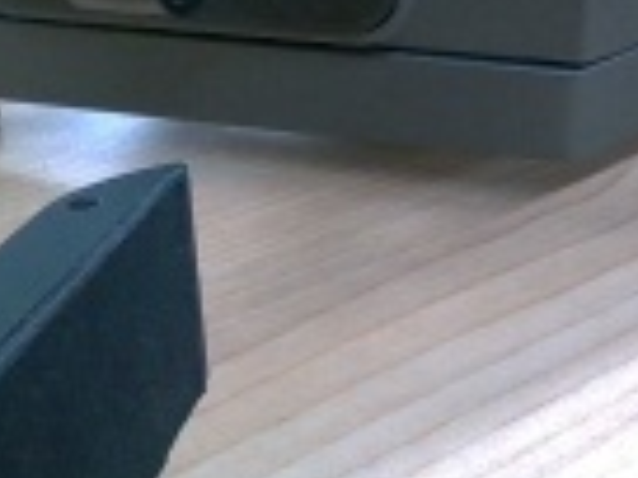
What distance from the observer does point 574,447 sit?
151 mm

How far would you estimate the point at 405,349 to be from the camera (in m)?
0.167

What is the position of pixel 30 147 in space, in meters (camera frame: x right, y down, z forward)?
(-0.055, -0.018, 0.214)

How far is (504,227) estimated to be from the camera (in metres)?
0.186

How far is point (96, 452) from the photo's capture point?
86 mm

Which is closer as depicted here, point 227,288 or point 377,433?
point 377,433

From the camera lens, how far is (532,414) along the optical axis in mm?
156

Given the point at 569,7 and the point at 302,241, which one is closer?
the point at 569,7

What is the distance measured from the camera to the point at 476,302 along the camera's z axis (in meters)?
0.173

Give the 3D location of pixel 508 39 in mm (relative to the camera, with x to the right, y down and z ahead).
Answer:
(30, -32, 158)

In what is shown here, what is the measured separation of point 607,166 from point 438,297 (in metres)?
0.048

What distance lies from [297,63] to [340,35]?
0.043 ft

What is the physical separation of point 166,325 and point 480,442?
0.070 metres

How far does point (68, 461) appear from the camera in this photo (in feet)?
0.269

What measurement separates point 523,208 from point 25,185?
0.093 metres

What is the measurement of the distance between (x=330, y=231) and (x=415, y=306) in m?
0.024

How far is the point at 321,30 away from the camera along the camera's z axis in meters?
0.163

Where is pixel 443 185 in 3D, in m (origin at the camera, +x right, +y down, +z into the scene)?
(0.024, -0.010, 0.195)

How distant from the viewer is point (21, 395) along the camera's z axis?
0.075 metres

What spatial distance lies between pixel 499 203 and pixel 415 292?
0.027 meters

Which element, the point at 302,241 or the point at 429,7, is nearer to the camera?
the point at 429,7
